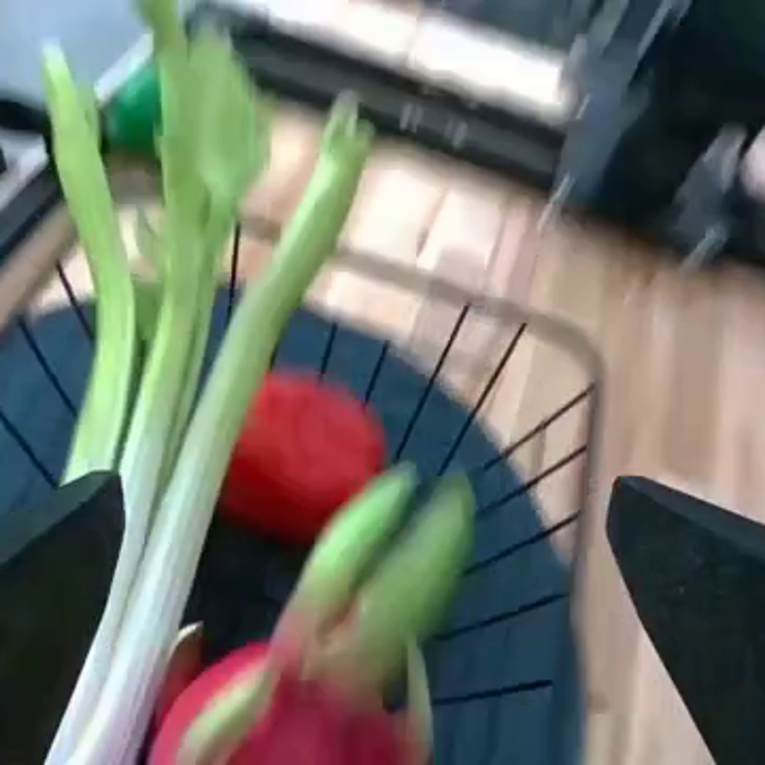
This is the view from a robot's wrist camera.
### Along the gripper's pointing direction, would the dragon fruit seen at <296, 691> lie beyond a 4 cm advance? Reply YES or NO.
YES

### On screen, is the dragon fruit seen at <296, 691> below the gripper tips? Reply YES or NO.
YES

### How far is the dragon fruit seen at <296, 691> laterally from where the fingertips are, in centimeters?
left: 1.8 cm

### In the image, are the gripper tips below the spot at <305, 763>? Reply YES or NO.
NO

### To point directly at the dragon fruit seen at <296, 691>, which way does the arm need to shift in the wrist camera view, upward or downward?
down

